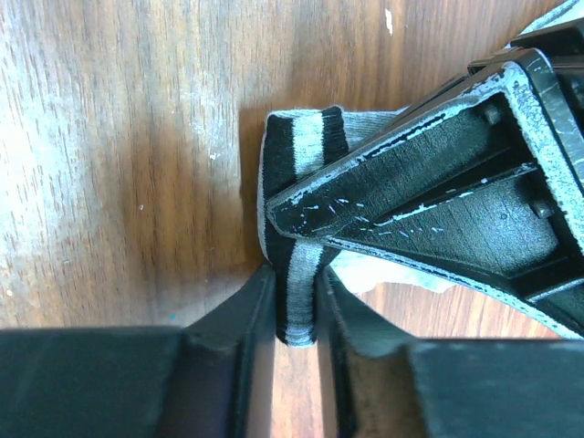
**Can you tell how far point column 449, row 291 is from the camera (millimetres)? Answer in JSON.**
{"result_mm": 221}

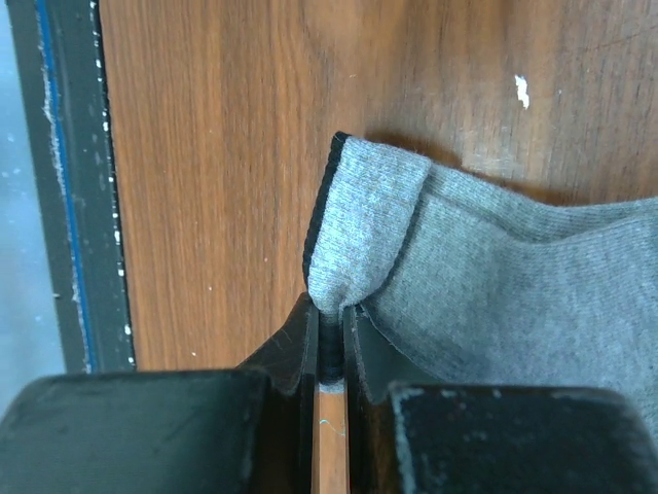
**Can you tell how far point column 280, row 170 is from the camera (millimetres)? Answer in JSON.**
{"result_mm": 166}

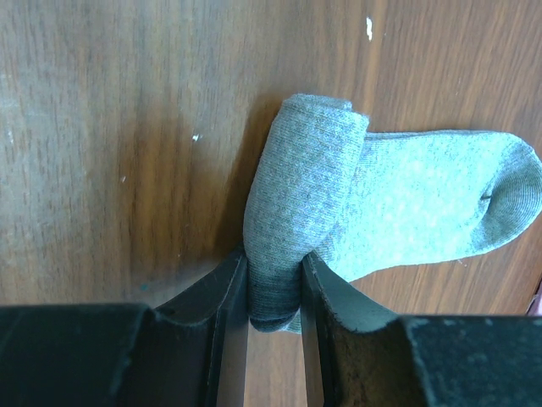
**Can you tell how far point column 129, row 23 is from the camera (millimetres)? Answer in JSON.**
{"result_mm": 105}

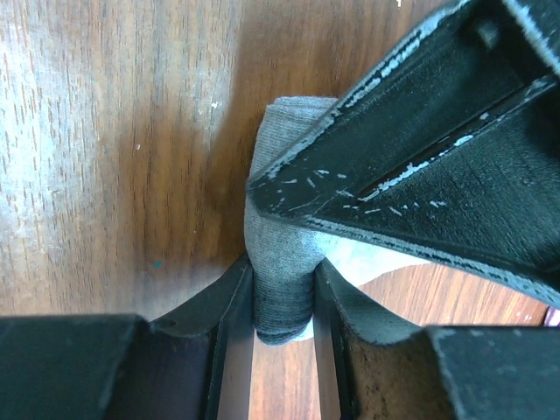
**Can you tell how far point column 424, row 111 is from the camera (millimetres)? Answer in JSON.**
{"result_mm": 82}

